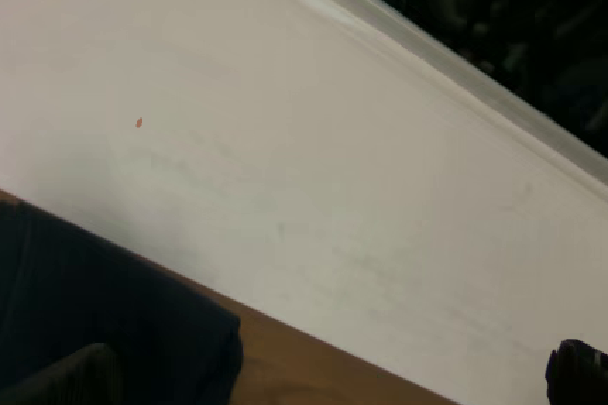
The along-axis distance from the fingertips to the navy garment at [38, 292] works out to 0.256 meters.
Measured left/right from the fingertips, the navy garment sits 0.263 meters left.
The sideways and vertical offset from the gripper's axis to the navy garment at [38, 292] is 0.263 meters left and 0.176 meters down.
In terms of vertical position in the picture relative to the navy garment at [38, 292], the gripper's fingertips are further down.
